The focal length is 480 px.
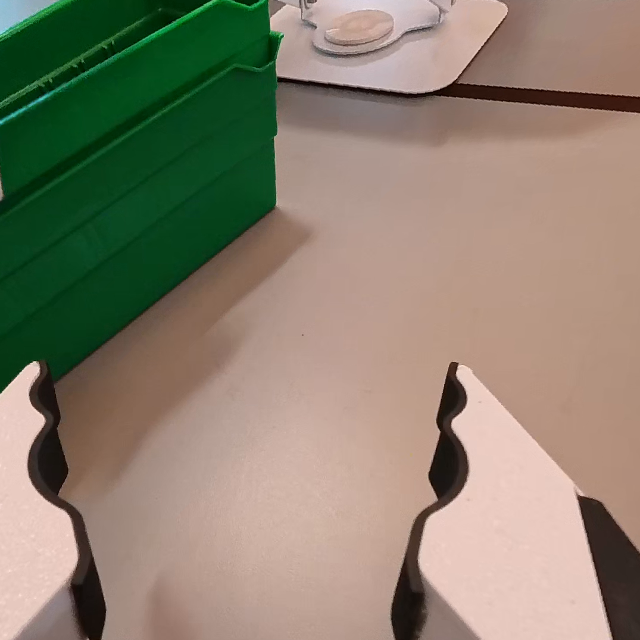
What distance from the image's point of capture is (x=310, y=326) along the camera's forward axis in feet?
0.913

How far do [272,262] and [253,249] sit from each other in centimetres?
1.9

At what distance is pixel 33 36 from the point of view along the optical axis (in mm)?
272

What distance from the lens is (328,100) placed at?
0.445 m

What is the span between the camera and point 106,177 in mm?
233

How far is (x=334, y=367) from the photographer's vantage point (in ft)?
0.849

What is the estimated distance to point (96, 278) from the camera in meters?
0.252

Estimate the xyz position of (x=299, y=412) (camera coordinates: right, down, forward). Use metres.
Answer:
(-0.011, 0.049, 0.240)

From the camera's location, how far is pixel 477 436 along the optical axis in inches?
3.96

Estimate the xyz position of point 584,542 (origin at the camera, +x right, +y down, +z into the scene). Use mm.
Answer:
(41, 36, 77)

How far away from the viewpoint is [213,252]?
1.051 ft

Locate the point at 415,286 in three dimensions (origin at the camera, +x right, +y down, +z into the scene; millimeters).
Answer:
(52, -15, 294)

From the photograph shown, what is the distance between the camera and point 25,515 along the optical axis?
6.8 centimetres
